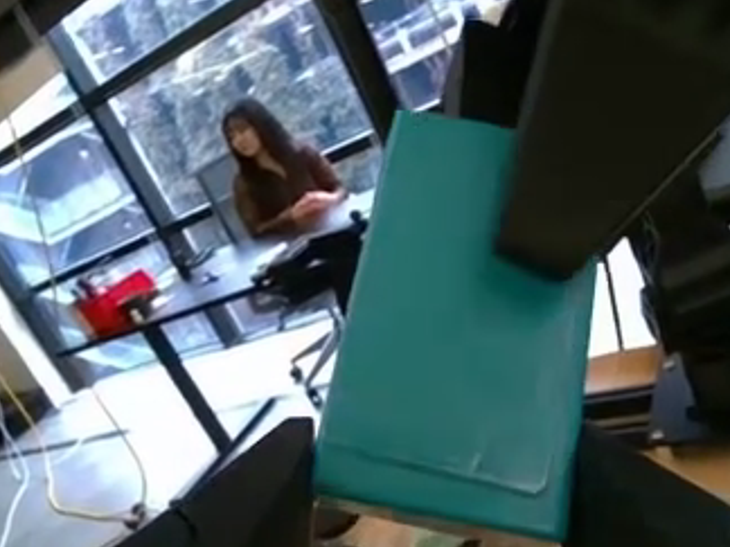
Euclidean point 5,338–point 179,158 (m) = 1.97
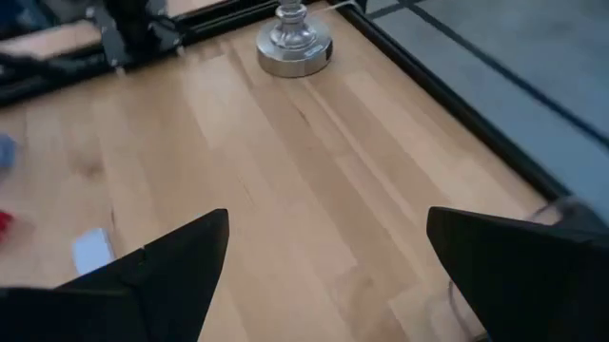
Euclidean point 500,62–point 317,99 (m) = 1.77
